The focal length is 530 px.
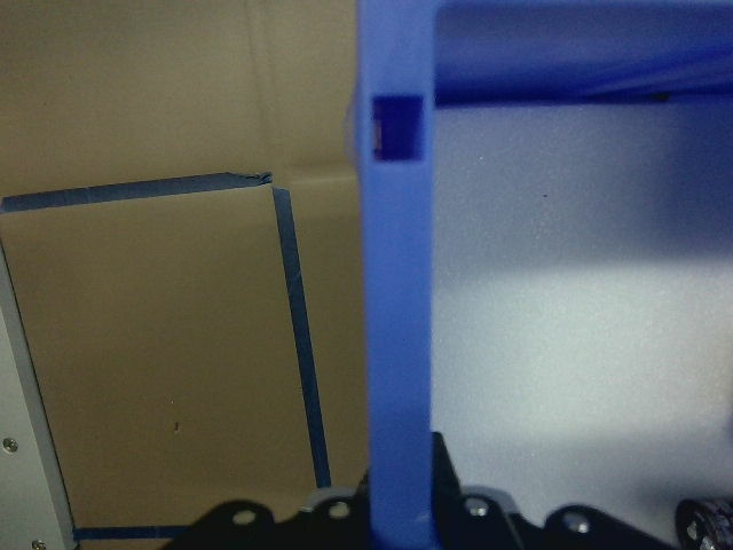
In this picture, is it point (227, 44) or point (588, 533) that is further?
point (227, 44)

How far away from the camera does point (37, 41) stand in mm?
312

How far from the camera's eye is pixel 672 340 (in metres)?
0.235

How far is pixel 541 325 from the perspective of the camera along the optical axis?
23.3cm

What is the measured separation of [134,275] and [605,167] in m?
0.277

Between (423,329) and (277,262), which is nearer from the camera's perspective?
(423,329)

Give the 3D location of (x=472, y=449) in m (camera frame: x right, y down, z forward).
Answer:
(0.047, 0.081, 0.245)

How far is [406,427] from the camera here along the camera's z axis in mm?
100

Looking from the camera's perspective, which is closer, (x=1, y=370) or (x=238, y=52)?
(x=238, y=52)

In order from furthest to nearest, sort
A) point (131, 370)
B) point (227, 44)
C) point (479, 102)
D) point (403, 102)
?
point (131, 370) > point (227, 44) > point (479, 102) > point (403, 102)

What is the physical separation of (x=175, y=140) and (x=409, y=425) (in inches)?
10.67

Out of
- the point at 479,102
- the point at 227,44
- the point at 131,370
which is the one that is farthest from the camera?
the point at 131,370

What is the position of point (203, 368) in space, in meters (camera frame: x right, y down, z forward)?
(-0.109, 0.061, 0.344)

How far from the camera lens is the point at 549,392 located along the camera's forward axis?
0.240 m

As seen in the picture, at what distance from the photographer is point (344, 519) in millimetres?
109

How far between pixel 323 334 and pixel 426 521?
22.7cm

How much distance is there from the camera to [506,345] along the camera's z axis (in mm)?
235

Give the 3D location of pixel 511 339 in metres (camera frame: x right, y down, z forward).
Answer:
(0.062, 0.029, 0.234)

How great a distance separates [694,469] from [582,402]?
6.6cm

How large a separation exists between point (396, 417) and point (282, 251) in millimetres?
234

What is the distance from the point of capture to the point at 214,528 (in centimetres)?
10.4

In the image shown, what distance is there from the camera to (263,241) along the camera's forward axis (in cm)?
32.2

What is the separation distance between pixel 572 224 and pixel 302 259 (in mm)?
160
